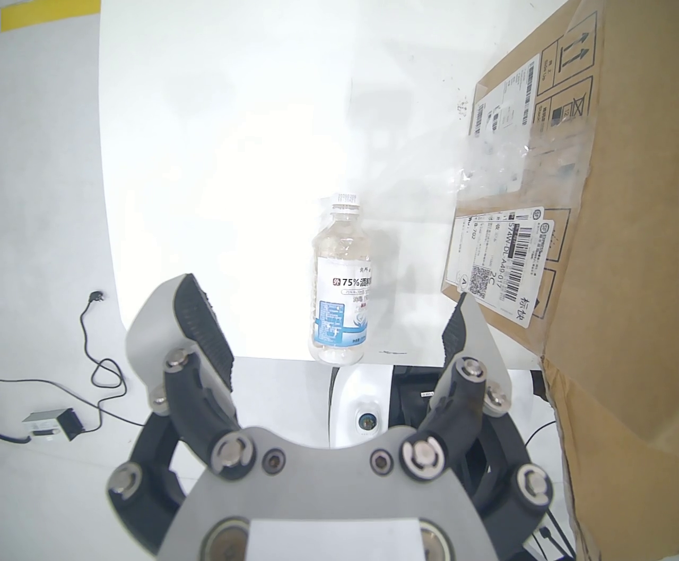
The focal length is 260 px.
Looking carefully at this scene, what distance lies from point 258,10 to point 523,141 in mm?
287

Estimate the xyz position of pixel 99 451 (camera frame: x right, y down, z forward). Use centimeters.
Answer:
(-112.1, 81.4, 113.2)

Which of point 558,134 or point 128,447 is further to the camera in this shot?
point 128,447

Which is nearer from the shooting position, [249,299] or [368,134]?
[368,134]

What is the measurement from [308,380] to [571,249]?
40.50 inches

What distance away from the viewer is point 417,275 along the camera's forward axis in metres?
0.31

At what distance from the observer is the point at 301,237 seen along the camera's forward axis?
0.30m

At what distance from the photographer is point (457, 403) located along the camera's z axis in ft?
0.24

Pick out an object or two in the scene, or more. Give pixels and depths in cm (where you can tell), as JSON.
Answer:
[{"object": "clear bottle", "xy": [341, 254]}, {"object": "white tabletop", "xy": [223, 160], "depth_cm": 27.8}]

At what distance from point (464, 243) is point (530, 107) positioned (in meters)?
0.13

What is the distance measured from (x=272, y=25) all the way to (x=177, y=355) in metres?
0.33

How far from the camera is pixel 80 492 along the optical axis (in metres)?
1.19

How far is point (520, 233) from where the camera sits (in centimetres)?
18.4

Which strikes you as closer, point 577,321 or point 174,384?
point 174,384

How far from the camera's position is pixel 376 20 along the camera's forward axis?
0.802 feet

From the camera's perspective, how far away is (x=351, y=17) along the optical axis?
0.800 ft

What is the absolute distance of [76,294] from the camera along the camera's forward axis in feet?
3.13

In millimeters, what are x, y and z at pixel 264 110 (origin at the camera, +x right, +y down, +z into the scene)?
(-70, -187, 266)
